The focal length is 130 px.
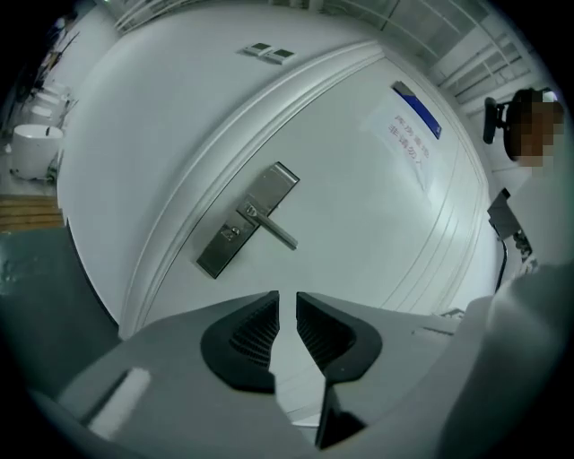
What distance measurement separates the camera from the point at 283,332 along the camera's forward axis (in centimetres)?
28.0

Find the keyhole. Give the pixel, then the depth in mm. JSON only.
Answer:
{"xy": [230, 234], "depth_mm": 261}

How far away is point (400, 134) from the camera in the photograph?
25.9 centimetres

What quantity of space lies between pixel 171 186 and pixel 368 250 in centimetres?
45.7

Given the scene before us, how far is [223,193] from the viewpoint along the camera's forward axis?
26.0cm

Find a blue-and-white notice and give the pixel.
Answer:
(410, 125)

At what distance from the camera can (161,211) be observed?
0.241m

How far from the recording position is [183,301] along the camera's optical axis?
0.273 m

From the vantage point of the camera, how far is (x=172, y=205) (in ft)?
0.800

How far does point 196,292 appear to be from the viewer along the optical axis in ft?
0.894

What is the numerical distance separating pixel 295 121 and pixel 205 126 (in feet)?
0.671

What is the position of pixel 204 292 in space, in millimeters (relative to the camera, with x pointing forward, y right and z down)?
(273, -192, 156)

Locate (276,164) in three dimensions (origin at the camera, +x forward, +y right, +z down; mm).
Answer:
(258, -20, -125)

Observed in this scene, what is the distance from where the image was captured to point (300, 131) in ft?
0.851

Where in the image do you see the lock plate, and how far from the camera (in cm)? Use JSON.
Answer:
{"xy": [247, 219], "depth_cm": 26.1}

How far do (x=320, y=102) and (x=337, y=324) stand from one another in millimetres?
408

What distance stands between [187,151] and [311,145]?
27.5cm
